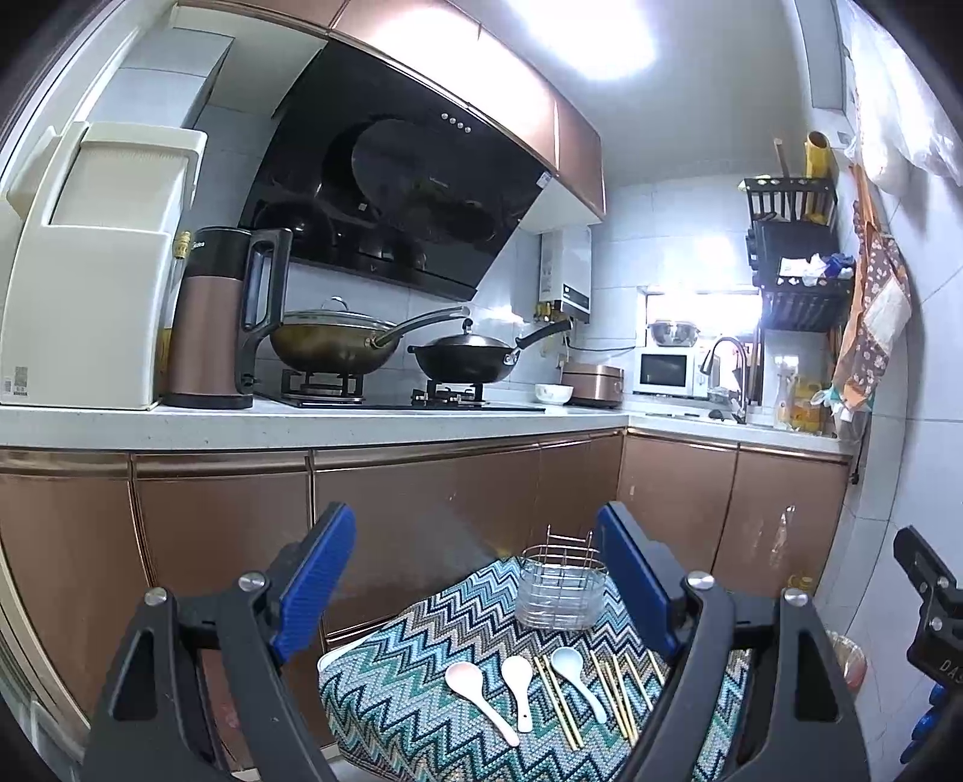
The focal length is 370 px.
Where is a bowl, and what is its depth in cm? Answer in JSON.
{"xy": [549, 394], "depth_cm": 164.4}
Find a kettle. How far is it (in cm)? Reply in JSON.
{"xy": [218, 329], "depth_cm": 40.6}
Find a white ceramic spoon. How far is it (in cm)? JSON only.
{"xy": [516, 669], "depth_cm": 42.6}
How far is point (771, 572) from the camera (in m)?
0.89
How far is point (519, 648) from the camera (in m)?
0.49
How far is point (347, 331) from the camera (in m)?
0.69
